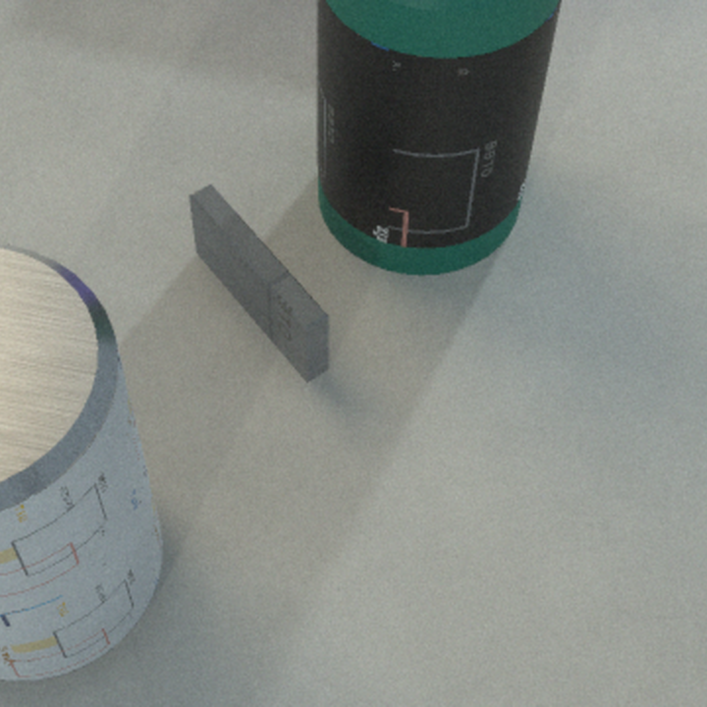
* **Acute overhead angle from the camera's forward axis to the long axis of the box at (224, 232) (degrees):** 39 degrees
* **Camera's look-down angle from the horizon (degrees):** 58 degrees
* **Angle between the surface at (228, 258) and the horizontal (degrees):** 89 degrees
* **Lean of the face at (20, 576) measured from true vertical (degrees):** 0 degrees
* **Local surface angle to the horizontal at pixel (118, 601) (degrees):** 90 degrees
